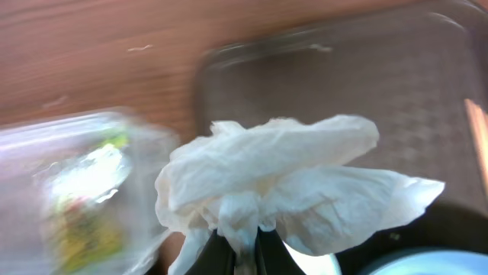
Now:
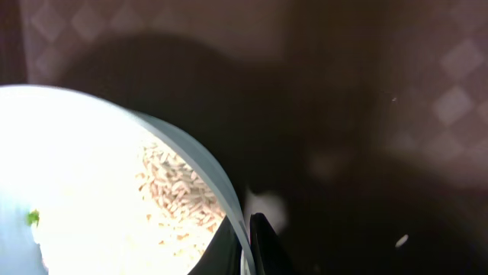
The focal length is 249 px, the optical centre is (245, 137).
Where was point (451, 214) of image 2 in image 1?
[415, 224]
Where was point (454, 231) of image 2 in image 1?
[419, 232]
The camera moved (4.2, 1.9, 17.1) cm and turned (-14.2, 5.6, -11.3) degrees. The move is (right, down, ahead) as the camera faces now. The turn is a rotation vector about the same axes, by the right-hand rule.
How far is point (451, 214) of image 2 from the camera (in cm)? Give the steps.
In image 1: (415, 224)
Lens distortion: small
Without the rotation = (415, 224) rotated by (14.2, -5.6, 11.3) degrees = (360, 182)
Parallax in x = 360 - 451 = -91 px
Pixels from centre = 360 - 245 = 115 px
Depth = (focal length × move right - pixels from centre × move ahead) / parallax = (249 × 4.2 - 115 × 17.1) / (-91) = (1045.8 - 1966.5) / (-91) = -920.7 / (-91) = 10.1 cm
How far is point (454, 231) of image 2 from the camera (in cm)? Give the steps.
In image 1: (419, 232)
Lens distortion: small
Without the rotation = (419, 232) rotated by (14.2, -5.6, 11.3) degrees = (361, 189)
Parallax in x = 361 - 454 = -93 px
Pixels from centre = 361 - 245 = 116 px
Depth = (focal length × move right - pixels from centre × move ahead) / parallax = (249 × 4.2 - 116 × 17.1) / (-93) = (1045.8 - 1983.6) / (-93) = -937.8 / (-93) = 10.1 cm
